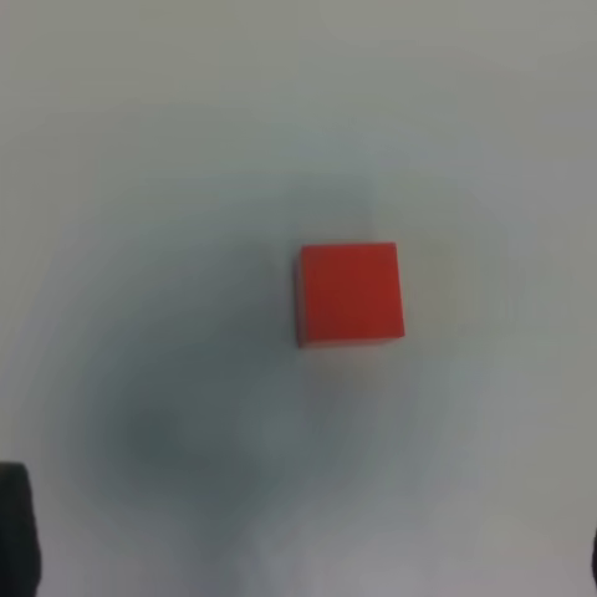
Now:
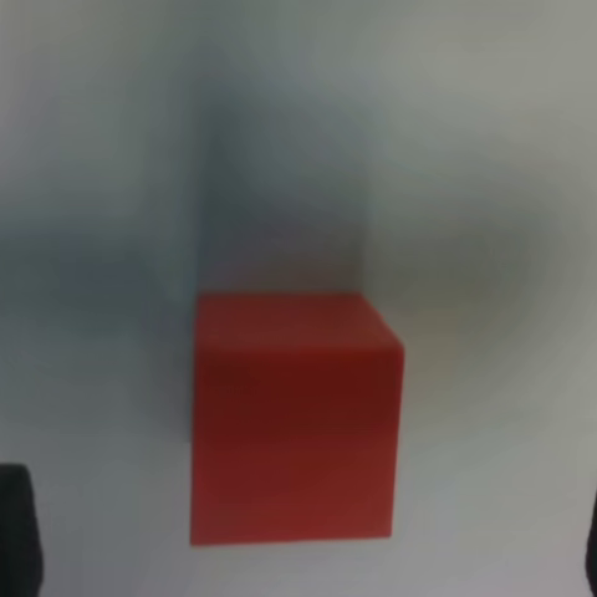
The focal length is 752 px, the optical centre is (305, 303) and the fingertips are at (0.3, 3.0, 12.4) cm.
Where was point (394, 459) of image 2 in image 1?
[398, 295]
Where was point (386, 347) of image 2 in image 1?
[386, 243]
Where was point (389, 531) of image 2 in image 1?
[404, 332]
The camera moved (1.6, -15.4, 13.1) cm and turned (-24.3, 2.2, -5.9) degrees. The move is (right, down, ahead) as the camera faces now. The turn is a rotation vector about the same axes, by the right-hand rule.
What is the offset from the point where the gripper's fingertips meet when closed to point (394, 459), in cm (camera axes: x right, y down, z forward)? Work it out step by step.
In image 1: (398, 295)
Lens distortion: small
Corrected for the turn = (398, 295) rotated by (24.3, -2.2, 5.9) degrees = (394, -35)
Parallax in y = -35 - 459 = -494 px
Pixels from centre = -35 - 303 = -338 px
Depth = (focal length × move down - pixels from centre × move ahead) / parallax = (752 × (-15.4) - (-338) × 13.1) / (-494) = (-11580.8 - (-4427.8)) / (-494) = -7153 / (-494) = 14.5 cm
Right of the camera = (x - centre x) × depth / focal length = (394 - 305) × 14.5 / 752 = 1.7 cm
Down from the camera = (y - centre y) × depth / focal length = (459 - 303) × 14.5 / 752 = 3.0 cm
From the fingertips = (right, down, depth) - fingertips = (1.7, 3.0, 14.5) - (0.3, 3.0, 12.4) = (1.4, 0.0, 2.1) cm
Between the fingers? no
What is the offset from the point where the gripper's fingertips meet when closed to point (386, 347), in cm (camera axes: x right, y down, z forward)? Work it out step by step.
In image 1: (386, 243)
Lens distortion: small
Corrected for the turn = (386, 243) rotated by (24.3, -2.2, 5.9) degrees = (390, -101)
Parallax in y = -101 - 347 = -448 px
Pixels from centre = -101 - 303 = -404 px
Depth = (focal length × move down - pixels from centre × move ahead) / parallax = (752 × (-15.4) - (-404) × 13.1) / (-448) = (-11580.8 - (-5292.4)) / (-448) = -6288.4 / (-448) = 14.0 cm
Right of the camera = (x - centre x) × depth / focal length = (386 - 305) × 14.0 / 752 = 1.5 cm
Down from the camera = (y - centre y) × depth / focal length = (347 - 303) × 14.0 / 752 = 0.8 cm
From the fingertips = (right, down, depth) - fingertips = (1.5, 0.8, 14.0) - (0.3, 3.0, 12.4) = (1.2, -2.2, 1.6) cm
Between the fingers? no
